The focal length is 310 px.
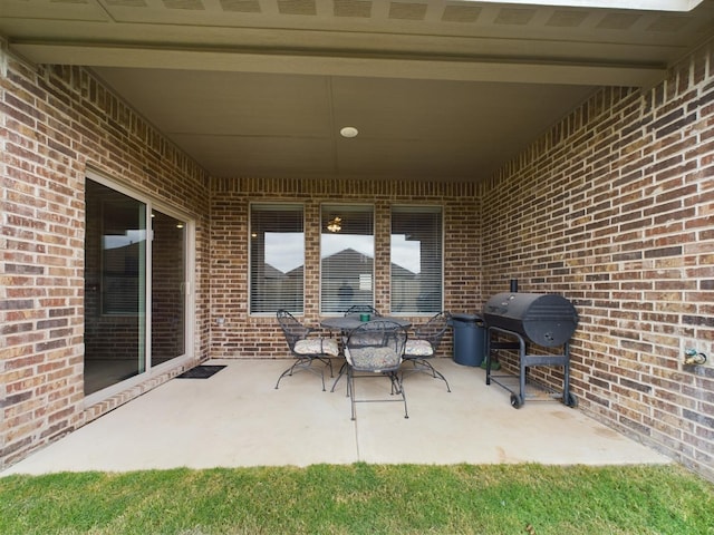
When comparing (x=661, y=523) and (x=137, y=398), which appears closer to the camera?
(x=661, y=523)

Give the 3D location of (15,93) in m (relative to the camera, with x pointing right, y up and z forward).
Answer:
(-2.23, 1.14, 2.02)

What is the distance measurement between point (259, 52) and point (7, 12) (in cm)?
137

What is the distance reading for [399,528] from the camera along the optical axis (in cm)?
149

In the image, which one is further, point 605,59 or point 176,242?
point 176,242

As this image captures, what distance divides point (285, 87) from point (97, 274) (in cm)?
244

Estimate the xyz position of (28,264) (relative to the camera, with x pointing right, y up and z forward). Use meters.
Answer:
(-2.22, 0.02, 2.10)

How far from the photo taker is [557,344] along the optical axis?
114 inches

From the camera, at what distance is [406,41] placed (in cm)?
194

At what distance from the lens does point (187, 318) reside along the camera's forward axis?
4.48 m

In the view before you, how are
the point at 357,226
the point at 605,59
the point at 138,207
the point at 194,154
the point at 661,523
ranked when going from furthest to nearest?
the point at 357,226 → the point at 194,154 → the point at 138,207 → the point at 605,59 → the point at 661,523

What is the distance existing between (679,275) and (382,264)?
11.4 feet

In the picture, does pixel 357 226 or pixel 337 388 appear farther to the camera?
pixel 357 226

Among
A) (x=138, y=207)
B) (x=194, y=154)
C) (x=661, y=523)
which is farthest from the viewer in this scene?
(x=194, y=154)

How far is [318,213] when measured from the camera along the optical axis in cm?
500

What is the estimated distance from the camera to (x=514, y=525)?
1501 millimetres

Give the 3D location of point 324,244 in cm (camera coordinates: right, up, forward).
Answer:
(-54, 37, 508)

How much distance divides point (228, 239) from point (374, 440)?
3821mm

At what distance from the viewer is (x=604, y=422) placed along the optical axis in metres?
2.59

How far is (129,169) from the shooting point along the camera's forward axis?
3.11m

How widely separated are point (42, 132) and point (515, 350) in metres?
4.89

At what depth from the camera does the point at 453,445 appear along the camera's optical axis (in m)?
2.24

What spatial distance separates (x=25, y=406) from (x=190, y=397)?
4.22 ft
